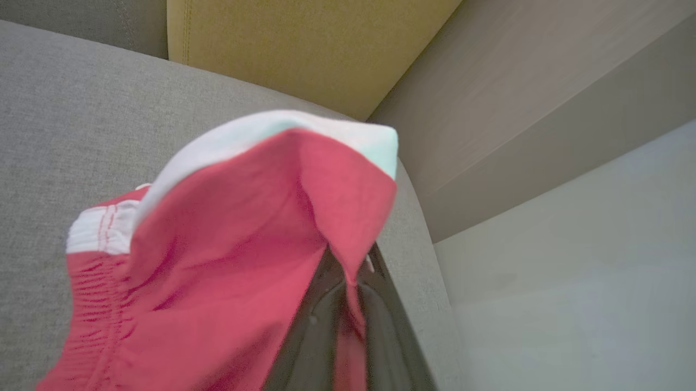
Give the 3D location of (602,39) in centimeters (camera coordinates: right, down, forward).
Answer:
(22.6, -15.8, 22.3)

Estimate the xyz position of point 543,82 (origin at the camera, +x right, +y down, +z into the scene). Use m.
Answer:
(0.199, -0.138, 0.266)

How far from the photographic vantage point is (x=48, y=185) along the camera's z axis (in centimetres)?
14.4

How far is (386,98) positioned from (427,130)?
0.116m

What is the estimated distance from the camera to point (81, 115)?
173mm

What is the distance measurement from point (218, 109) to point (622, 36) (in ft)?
1.166

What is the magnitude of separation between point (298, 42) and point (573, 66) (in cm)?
28.1

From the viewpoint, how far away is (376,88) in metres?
0.386

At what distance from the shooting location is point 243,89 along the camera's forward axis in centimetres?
27.3

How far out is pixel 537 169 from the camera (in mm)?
366

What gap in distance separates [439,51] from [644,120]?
0.255 m

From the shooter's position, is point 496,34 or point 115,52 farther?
point 496,34

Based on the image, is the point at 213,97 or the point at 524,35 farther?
the point at 524,35

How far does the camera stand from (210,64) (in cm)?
31.5

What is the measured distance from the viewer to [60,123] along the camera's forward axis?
163 mm

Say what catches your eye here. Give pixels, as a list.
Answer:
- red garment (217,261)

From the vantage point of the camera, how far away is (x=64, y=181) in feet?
0.490
